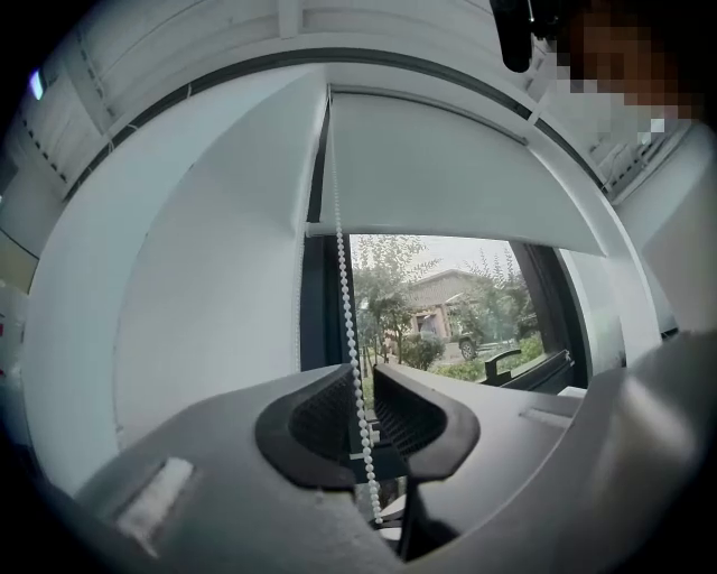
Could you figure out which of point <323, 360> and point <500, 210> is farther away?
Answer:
My answer is point <500, 210>.
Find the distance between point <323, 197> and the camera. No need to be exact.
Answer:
Looks like 28 cm.
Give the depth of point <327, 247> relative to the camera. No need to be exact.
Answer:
About 31 cm.
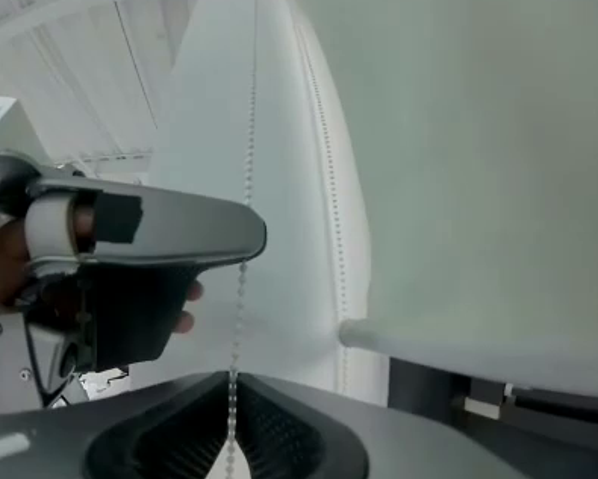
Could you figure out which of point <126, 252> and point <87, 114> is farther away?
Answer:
My answer is point <87, 114>.
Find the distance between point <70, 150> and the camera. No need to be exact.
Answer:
Looks like 180 cm.
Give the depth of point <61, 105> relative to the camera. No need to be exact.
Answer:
About 126 cm.
